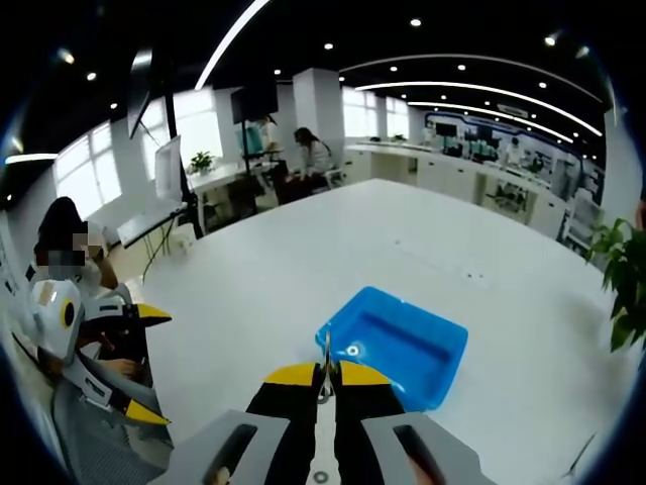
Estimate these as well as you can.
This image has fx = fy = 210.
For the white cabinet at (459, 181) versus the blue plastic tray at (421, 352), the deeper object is the white cabinet.
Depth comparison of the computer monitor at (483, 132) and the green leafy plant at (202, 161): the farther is the computer monitor.
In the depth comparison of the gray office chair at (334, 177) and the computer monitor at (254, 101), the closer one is the computer monitor.
